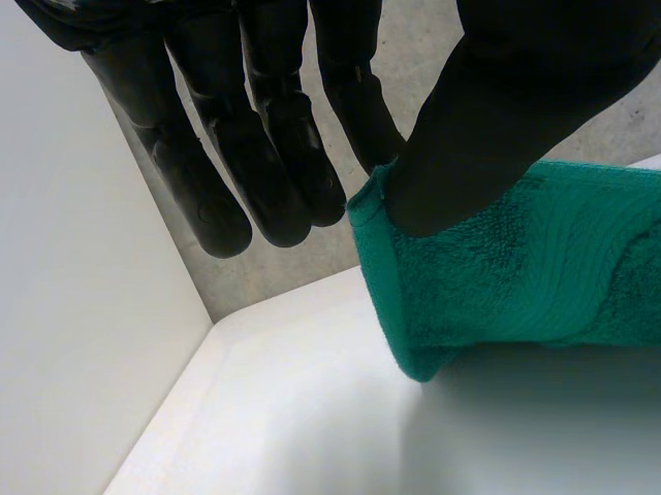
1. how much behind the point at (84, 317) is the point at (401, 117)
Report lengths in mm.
Close to 240 mm.
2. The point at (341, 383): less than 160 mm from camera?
no
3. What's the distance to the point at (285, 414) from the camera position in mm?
About 347 mm.
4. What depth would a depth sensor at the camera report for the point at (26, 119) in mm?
Its depth is about 429 mm.
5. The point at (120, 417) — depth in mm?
393 mm, roughly.
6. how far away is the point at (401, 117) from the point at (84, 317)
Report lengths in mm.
Around 513 mm, point to point.
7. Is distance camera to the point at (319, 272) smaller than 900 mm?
yes
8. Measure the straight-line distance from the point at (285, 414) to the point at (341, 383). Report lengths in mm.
I'd say 55 mm.
